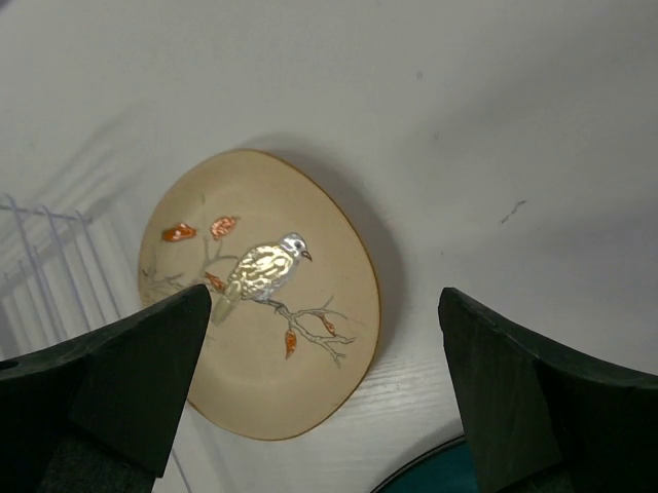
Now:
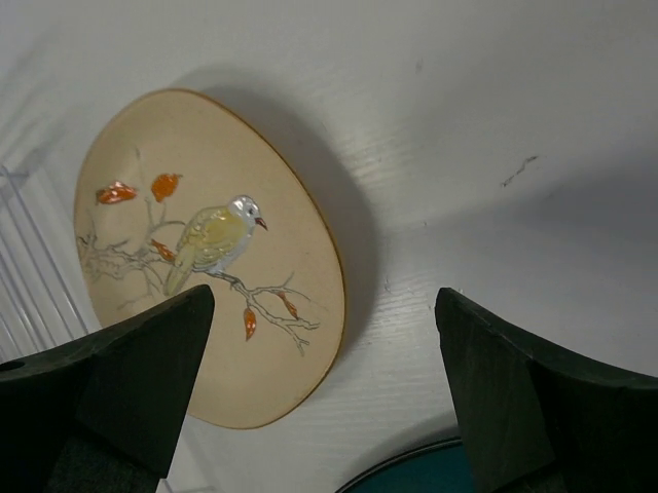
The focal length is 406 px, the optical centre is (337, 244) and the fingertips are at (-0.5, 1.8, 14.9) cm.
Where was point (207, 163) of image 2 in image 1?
[263, 207]
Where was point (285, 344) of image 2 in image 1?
[322, 359]
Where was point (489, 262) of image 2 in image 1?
[493, 282]
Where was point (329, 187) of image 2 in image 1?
[364, 226]
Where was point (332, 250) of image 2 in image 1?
[371, 273]
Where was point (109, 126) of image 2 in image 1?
[184, 178]
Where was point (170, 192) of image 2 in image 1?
[227, 232]
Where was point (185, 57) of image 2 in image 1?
[250, 126]
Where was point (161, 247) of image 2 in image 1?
[214, 278]
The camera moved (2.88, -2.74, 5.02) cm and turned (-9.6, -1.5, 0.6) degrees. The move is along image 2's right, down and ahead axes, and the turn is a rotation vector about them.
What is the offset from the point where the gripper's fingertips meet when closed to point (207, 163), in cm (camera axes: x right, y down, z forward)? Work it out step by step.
Same point in image 1: (263, 207)
Lens distortion: small
Without the rotation = (263, 207) rotated by (9.6, 1.5, -0.6) degrees = (271, 138)
Disparity in x = 271 - 207 = 64 px
Pixels from centre = 271 - 337 = -66 px
Depth = (focal length * move right - pixels from centre * move ahead) / disparity = (406 * 2.88 - (-66) * 5.02) / 64 = (1169.28 - (-331.32)) / 64 = 1500.6 / 64 = 23.4 cm
Right of the camera = (x - centre x) * depth / focal length = (207 - 337) * 23.4 / 406 = -7.5 cm
Down from the camera = (y - centre y) * depth / focal length = (163 - 244) * 23.4 / 406 = -4.7 cm
From the fingertips = (right, down, depth) - fingertips = (-7.5, -4.7, 23.4) - (-0.5, 1.8, 14.9) = (-7.0, -6.5, 8.5) cm
Between the fingers? no
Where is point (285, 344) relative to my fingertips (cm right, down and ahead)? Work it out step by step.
Same point in image 1: (322, 359)
Lens distortion: small
Without the rotation = (322, 359) rotated by (9.6, 1.5, -0.6) degrees = (334, 288)
Disparity in y = 288 - 344 = -56 px
Pixels from centre = 288 - 244 = 44 px
Depth = (focal length * move down - pixels from centre * move ahead) / disparity = (406 * (-2.74) - 44 * 5.02) / (-56) = (-1112.44 - 220.88) / (-56) = -1333.32 / (-56) = 23.8 cm
Right of the camera = (x - centre x) * depth / focal length = (285 - 337) * 23.8 / 406 = -3.0 cm
Down from the camera = (y - centre y) * depth / focal length = (344 - 244) * 23.8 / 406 = 5.9 cm
From the fingertips = (right, down, depth) - fingertips = (-3.0, 5.9, 23.8) - (-0.5, 1.8, 14.9) = (-2.5, 4.1, 8.9) cm
Between the fingers? no
